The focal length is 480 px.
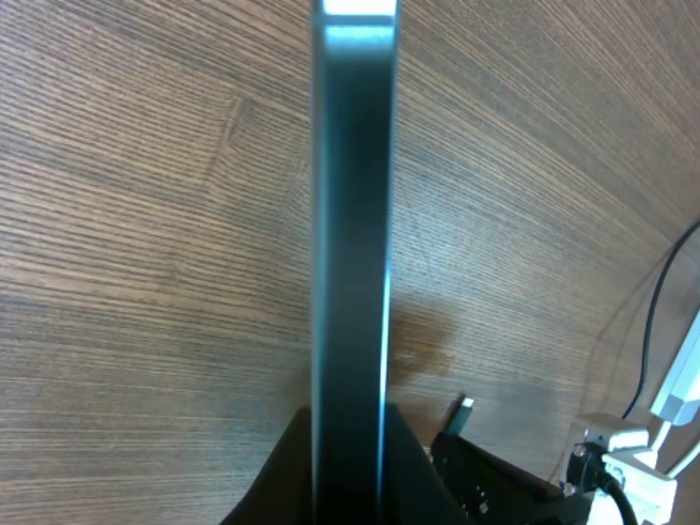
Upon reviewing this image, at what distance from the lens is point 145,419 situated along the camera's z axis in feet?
0.715

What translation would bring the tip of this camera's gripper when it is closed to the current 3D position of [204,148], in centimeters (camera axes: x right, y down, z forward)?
(-5.7, -8.0, 9.4)

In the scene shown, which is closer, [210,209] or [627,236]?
[210,209]

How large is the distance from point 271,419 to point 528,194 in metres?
0.201

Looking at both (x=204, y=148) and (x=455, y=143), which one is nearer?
(x=204, y=148)

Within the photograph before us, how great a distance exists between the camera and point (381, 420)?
0.205ft

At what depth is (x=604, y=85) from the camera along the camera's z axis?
0.954ft

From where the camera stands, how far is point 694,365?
47.3 cm

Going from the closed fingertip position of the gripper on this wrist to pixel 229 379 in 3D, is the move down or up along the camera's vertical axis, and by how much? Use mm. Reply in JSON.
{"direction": "down", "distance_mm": 24}

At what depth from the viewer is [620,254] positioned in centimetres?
36.6

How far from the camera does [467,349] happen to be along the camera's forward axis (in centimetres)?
31.4

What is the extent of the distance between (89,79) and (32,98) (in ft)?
0.063

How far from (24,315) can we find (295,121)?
0.132m

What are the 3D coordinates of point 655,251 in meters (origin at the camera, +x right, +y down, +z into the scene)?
(0.254, -0.009, 0.391)

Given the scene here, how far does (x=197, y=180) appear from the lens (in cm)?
19.2

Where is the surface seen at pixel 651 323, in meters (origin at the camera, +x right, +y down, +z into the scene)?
(0.268, 0.054, 0.418)

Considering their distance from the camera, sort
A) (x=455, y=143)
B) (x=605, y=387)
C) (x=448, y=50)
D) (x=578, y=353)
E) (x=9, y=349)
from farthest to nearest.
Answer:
(x=605, y=387), (x=578, y=353), (x=455, y=143), (x=448, y=50), (x=9, y=349)

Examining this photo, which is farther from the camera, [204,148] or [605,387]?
[605,387]

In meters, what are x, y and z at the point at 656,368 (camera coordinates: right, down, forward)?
(0.310, 0.107, 0.474)

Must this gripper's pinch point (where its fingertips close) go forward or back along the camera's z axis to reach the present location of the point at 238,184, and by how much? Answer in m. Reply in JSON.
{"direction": "forward", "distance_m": 0.106}

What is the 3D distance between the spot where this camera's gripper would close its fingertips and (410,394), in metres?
0.217

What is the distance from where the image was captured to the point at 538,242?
0.312 metres

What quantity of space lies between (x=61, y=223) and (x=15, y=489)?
12.0cm

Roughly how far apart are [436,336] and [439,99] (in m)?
0.140

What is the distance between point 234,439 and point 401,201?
152mm

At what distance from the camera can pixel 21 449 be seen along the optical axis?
0.195 meters

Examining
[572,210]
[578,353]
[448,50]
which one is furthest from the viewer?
[578,353]
